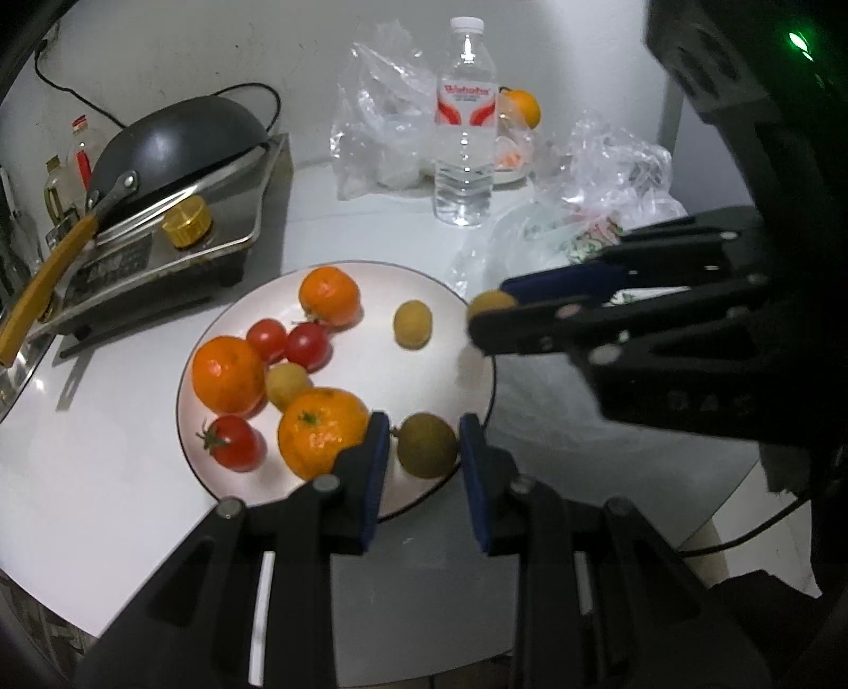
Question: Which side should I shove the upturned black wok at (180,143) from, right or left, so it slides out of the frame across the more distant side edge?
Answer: Left.

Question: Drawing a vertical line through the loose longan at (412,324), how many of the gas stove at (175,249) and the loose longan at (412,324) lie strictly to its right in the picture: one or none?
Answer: None.

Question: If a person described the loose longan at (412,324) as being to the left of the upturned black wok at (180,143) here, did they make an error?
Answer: Yes.

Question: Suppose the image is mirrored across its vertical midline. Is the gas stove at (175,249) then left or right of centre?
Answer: Right.

